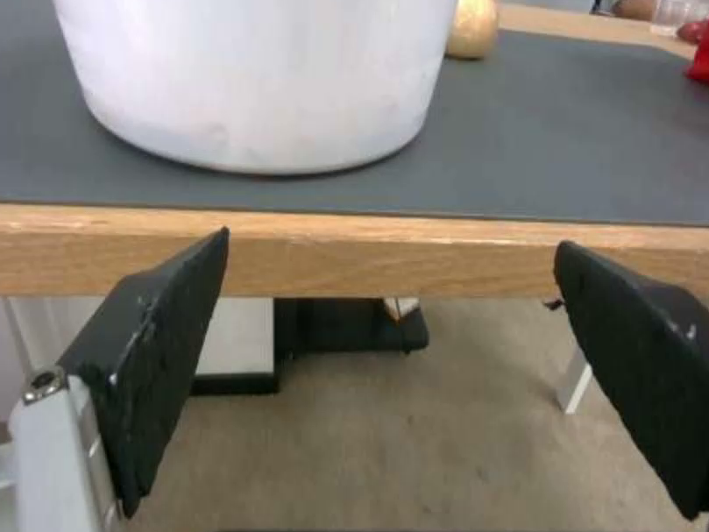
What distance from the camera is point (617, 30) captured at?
686 millimetres

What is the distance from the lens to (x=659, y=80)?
1.439ft

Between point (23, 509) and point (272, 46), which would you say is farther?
point (272, 46)

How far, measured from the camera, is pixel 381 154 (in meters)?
0.219

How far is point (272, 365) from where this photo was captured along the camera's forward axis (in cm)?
111.2

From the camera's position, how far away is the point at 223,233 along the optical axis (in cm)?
12.9

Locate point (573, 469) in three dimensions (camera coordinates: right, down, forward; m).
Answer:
(0.550, 0.383, 1.068)

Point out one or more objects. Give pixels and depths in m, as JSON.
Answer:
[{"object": "bowl", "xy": [262, 53], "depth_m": 0.172}]

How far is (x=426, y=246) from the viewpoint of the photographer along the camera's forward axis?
0.580 ft

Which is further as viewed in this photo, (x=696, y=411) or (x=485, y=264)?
(x=485, y=264)

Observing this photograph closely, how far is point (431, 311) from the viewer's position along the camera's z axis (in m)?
1.421

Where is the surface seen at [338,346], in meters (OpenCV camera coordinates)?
(-0.043, 0.169, 1.206)

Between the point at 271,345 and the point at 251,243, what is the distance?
0.948 m

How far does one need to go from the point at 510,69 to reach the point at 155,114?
1.044 feet

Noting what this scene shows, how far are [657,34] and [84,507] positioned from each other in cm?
90.1

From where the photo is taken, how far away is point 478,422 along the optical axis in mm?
1132

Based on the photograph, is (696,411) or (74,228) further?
(74,228)

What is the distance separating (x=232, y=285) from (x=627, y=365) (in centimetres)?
13.4
